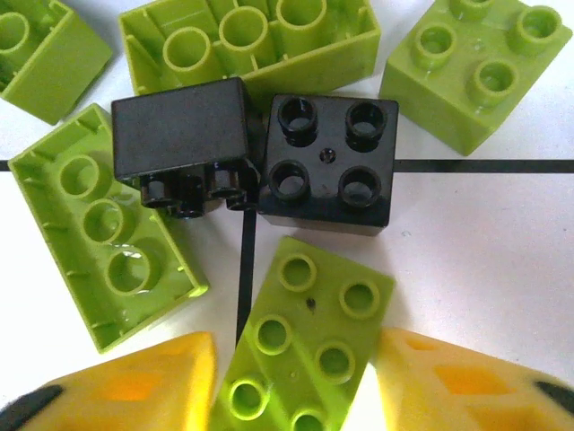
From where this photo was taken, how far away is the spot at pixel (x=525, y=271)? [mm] The spot at pixel (x=525, y=271) sits about 93mm away.
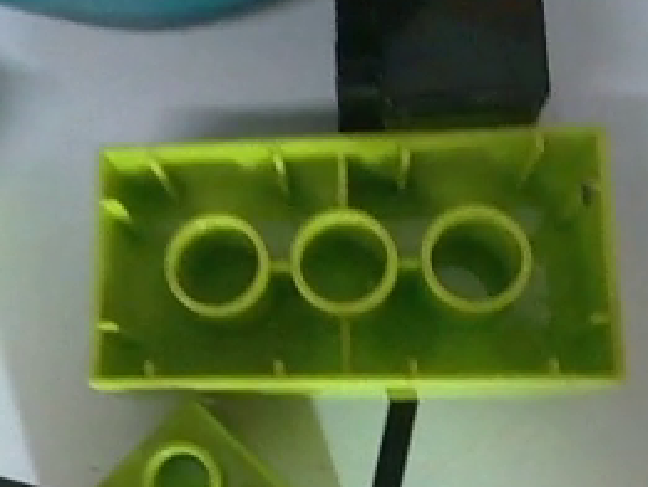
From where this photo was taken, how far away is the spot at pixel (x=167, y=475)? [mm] The spot at pixel (x=167, y=475) sits about 118mm away.
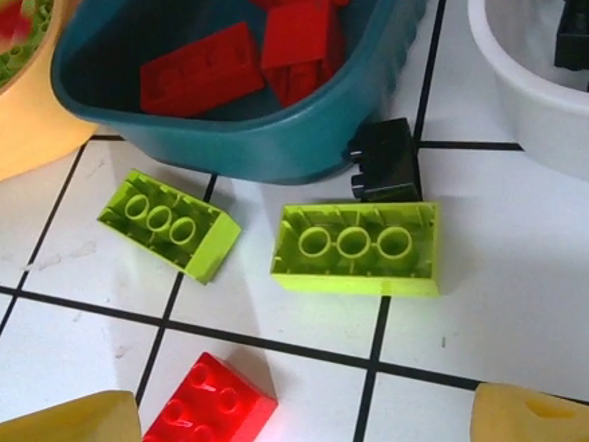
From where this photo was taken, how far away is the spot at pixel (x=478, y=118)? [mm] The spot at pixel (x=478, y=118) sits about 234mm away.
